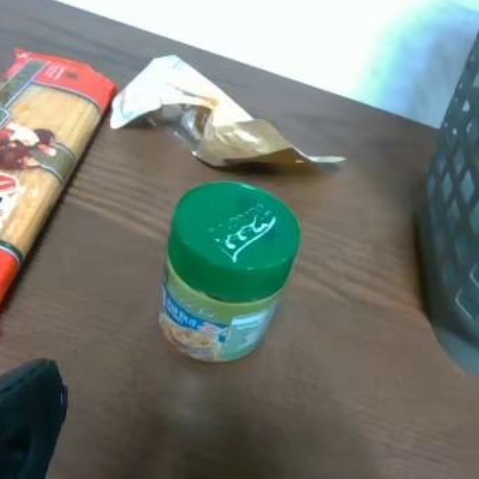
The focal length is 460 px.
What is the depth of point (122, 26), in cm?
59.1
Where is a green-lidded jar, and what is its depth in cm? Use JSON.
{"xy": [235, 229], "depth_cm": 22.7}
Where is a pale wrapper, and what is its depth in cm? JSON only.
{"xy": [170, 98], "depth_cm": 40.6}
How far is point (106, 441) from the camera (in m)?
0.218
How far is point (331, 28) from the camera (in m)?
0.564
